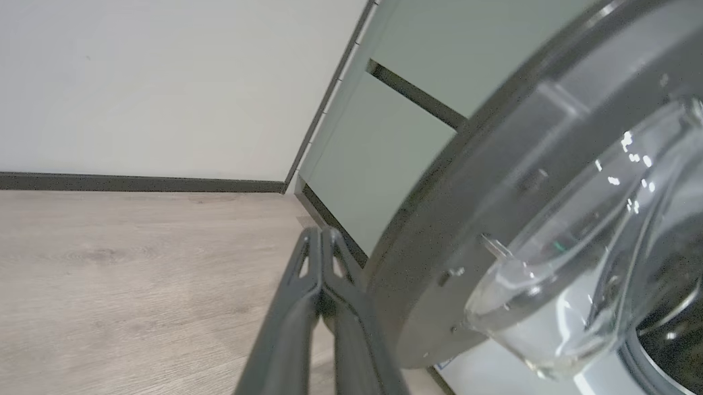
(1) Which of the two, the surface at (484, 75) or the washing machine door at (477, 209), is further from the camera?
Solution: The surface at (484, 75).
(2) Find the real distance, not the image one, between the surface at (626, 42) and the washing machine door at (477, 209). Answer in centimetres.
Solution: 12.3 centimetres.
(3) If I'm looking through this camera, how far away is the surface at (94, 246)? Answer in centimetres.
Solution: 62.2 centimetres.
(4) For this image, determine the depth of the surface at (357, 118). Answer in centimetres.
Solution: 88.1 centimetres.
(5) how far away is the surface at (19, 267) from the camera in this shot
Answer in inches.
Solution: 20.0 inches.
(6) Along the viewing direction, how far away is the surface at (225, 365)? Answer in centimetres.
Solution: 56.5 centimetres.
